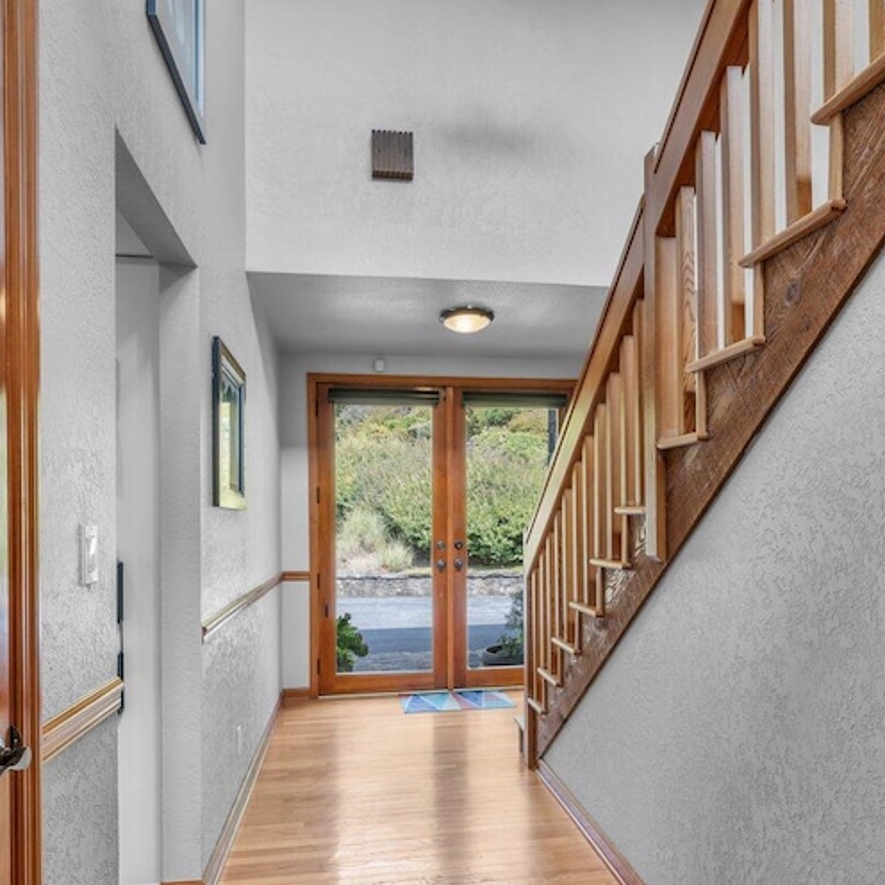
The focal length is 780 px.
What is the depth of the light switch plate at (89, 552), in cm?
144.2
